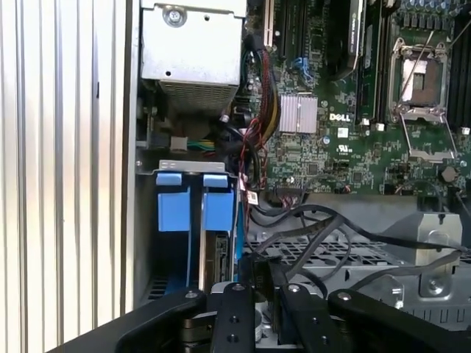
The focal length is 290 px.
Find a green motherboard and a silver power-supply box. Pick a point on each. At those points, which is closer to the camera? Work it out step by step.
Green motherboard: pixel (331, 147), depth ≈ 35.1 cm
Silver power-supply box: pixel (193, 51), depth ≈ 18.3 cm
Depths: 18.3 < 35.1
Closer: silver power-supply box
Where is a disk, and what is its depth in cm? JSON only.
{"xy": [219, 256], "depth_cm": 20.8}
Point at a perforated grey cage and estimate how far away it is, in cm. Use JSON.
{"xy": [383, 254], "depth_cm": 31.6}
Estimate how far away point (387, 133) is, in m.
0.360
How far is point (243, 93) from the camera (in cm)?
33.2
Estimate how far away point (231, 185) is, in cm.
20.4
